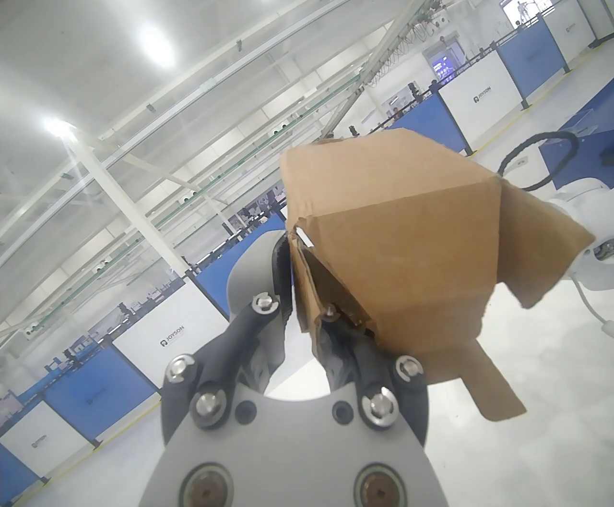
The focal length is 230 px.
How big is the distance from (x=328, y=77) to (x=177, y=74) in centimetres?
345.4

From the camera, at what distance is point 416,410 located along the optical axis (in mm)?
65

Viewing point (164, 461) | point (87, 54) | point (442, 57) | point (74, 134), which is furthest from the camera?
point (442, 57)

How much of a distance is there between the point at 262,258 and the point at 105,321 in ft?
18.14

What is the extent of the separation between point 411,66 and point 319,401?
6795 mm

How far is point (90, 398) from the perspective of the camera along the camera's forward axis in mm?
3077

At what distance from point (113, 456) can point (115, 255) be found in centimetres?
337.8

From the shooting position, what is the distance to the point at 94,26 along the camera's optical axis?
231.7cm

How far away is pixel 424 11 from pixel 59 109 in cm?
697.7

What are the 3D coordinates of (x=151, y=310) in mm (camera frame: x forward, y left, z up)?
(3082, 2019, -782)

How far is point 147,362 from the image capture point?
3156 mm

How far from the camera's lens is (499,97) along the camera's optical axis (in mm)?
3166

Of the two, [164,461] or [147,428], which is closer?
[164,461]

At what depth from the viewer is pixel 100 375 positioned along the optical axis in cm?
304.4

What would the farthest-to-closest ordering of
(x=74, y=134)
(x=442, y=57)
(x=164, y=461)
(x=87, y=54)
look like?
(x=442, y=57) > (x=74, y=134) > (x=87, y=54) > (x=164, y=461)

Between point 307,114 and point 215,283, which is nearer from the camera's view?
point 215,283

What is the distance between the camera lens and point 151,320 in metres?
3.09

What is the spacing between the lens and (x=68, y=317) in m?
4.12

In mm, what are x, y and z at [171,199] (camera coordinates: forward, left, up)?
(5036, 2829, 1197)

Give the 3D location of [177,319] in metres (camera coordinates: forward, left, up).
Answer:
(3.161, 1.689, -0.924)

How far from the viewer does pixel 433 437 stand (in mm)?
325

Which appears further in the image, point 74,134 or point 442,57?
point 442,57

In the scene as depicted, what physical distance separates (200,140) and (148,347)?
4.01 metres
